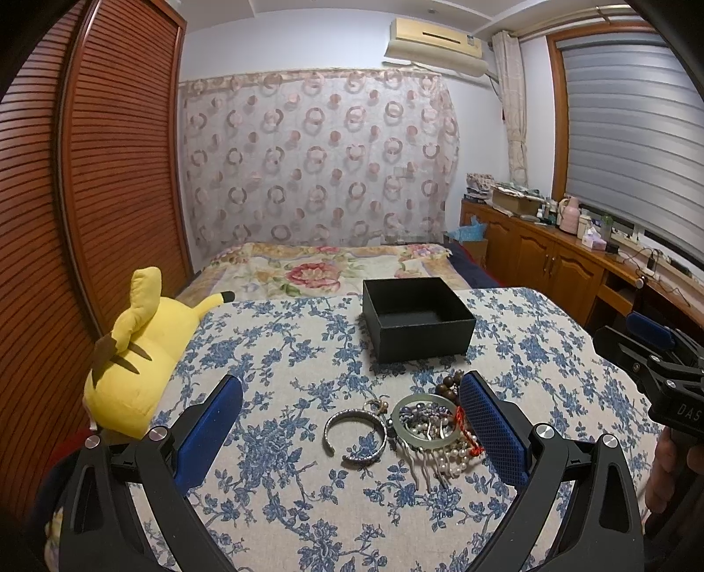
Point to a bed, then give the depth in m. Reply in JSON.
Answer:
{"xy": [321, 264], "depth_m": 1.375}

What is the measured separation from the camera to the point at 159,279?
55.9 centimetres

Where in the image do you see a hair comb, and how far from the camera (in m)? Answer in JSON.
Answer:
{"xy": [426, 463], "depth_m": 0.210}

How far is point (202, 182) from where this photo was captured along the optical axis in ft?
6.063

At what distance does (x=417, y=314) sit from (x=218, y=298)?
0.569 metres

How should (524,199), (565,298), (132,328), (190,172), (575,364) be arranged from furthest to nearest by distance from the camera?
(190,172)
(524,199)
(565,298)
(132,328)
(575,364)

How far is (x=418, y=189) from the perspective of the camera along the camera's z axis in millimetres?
2120

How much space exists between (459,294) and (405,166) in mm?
1892

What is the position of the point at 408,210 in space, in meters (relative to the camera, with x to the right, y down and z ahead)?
(0.485, -0.755, 2.202)

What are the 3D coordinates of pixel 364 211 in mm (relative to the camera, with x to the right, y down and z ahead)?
(109, -729, 2181)

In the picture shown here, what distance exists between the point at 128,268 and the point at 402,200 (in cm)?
202.8

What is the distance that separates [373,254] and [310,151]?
3.636 feet

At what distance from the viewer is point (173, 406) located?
25.3cm

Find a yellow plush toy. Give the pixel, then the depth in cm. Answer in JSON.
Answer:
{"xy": [141, 352], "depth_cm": 45.6}

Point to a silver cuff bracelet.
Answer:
[348, 414]

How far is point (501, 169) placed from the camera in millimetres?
2057

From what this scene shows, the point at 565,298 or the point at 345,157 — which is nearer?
the point at 565,298

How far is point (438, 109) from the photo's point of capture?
1.794 m

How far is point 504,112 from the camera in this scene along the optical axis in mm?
1661

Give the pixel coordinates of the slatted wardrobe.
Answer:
(110, 176)

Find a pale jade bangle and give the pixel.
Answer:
(423, 398)

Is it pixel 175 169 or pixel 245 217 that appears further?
pixel 245 217

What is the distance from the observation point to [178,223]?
3.624ft
